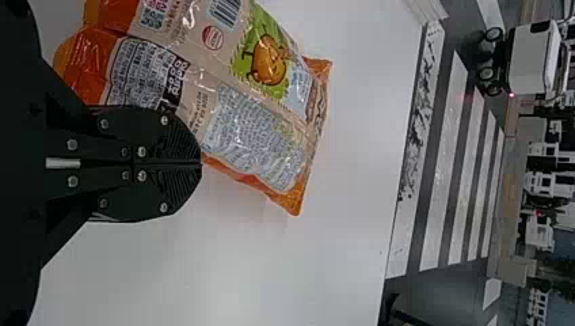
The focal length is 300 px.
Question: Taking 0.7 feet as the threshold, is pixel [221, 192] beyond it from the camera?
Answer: yes

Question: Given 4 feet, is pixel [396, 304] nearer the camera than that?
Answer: no

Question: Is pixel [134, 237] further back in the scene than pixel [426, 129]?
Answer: no

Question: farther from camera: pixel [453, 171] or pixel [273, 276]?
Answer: pixel [453, 171]

